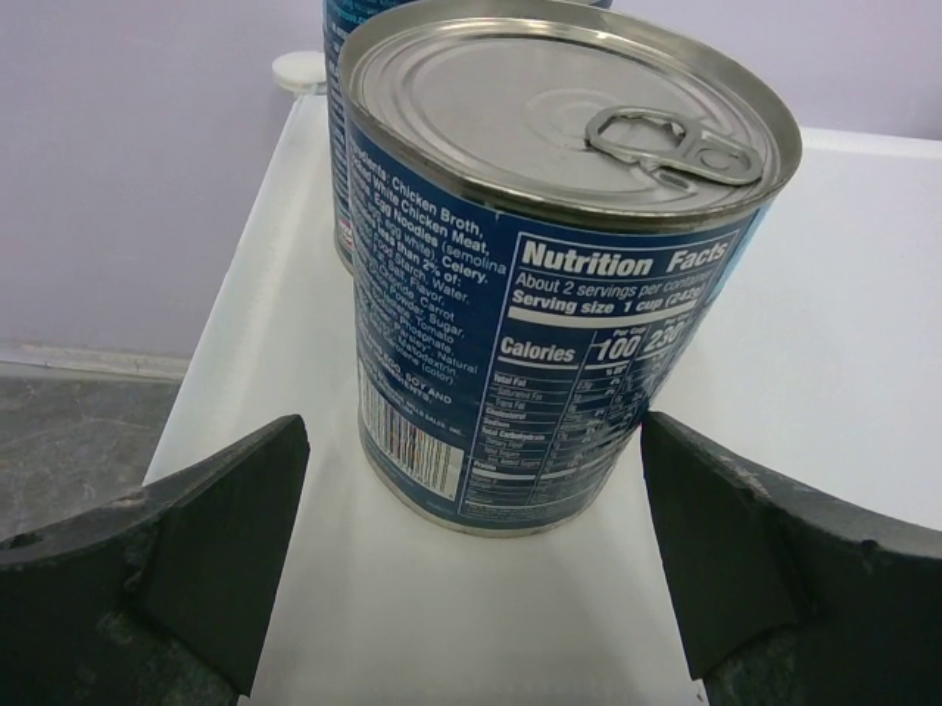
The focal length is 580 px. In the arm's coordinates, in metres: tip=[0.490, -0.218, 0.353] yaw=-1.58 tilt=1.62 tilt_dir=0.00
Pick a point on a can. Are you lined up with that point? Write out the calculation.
Can: pixel (567, 168)
Spot straight below the gripper: (470, 426)
Gap right in the picture ≈ 0.006 m
Gap up in the picture ≈ -0.007 m (measured in the arm's xy plane; from this camera angle, the point appears above the landing spot)
Picture right, in the arm's axes = (cos(yaw), sin(yaw)) = (cos(-1.58), sin(-1.58)) = (-0.009, -1.000)
Picture up, in the arm's axes = (-sin(yaw), cos(yaw)) = (1.000, -0.009)
Move = gap right × picture right + gap up × picture up = 0.006 × (-0.009, -1.000) + (-0.007) × (1.000, -0.009) = (-0.007, -0.006) m
Target = tip + move = (0.490, -0.218) + (-0.007, -0.006) = (0.483, -0.224) m
Distance to move = √((-0.007)² + (-0.006)²) = 0.009 m
Lined up (within 0.02 m)? 0.009 < 0.02, so yes
